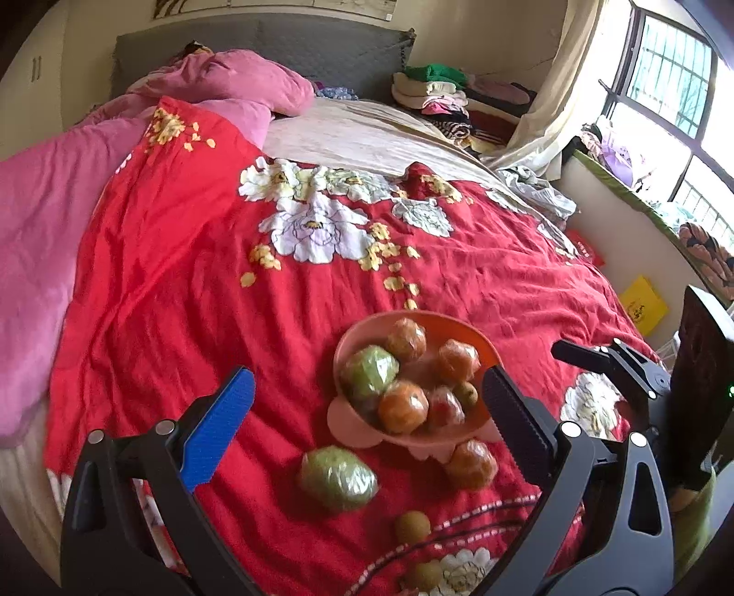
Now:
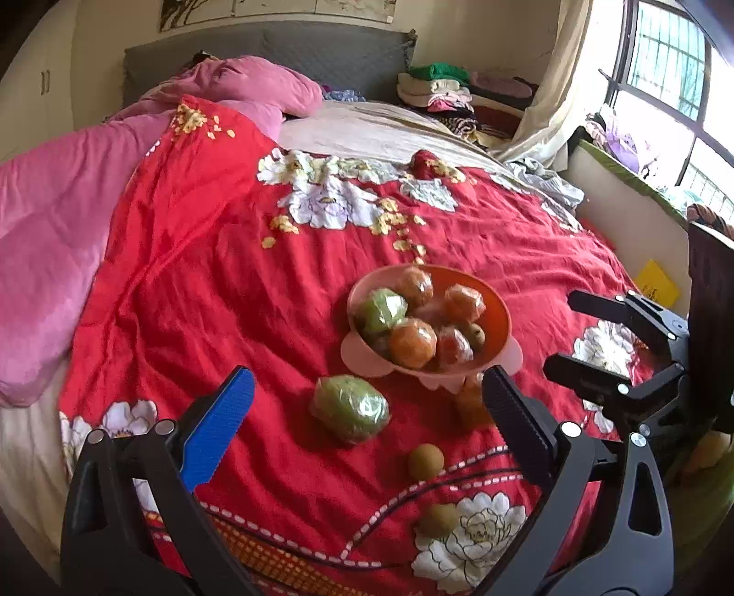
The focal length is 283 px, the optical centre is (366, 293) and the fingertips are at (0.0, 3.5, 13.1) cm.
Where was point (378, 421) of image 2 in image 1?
[366, 497]
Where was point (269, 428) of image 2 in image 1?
[257, 503]
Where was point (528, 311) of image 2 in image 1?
[523, 360]
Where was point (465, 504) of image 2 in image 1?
[448, 559]
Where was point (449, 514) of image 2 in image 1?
[433, 569]
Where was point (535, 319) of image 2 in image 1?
[530, 369]
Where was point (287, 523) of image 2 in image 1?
[280, 584]
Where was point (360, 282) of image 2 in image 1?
[348, 334]
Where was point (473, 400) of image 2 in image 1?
[462, 470]
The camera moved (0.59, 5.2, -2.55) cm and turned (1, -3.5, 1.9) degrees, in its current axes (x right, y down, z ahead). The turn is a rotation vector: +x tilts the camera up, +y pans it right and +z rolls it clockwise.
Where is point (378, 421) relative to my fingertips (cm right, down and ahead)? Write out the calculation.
Same point in image 1: (366, 497)
Lens distortion: too large to triangulate
Depth ≈ 17.3 cm
Right of the camera ≈ 0.8 cm
Down from the camera ≈ 8.4 cm
From the fingertips = (right, down, depth) − fingertips = (0.8, 8.4, 17.3) − (0.0, 3.5, 13.1) = (0.8, 4.9, 4.2) cm
Would closing now pinch that exact spot? no
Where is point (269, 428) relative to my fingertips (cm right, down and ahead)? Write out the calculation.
Same point in image 1: (257, 503)
Lens distortion: too large to triangulate
Depth ≈ 17.0 cm
Right of the camera ≈ -6.7 cm
Down from the camera ≈ 9.3 cm
From the fingertips = (right, down, depth) − fingertips = (-6.7, 9.3, 17.0) − (0.0, 3.5, 13.1) = (-6.7, 5.8, 3.9) cm
Would closing now pinch that exact spot? no
